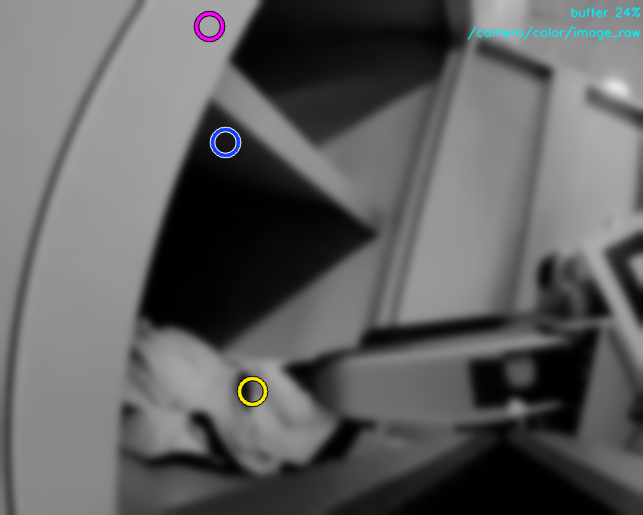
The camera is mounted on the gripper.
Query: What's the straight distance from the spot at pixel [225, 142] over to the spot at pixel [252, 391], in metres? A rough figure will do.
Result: 0.15 m
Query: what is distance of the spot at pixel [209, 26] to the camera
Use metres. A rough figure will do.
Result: 0.10 m
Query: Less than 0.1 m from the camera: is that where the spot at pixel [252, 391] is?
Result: No
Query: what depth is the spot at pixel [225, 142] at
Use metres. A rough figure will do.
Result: 0.24 m
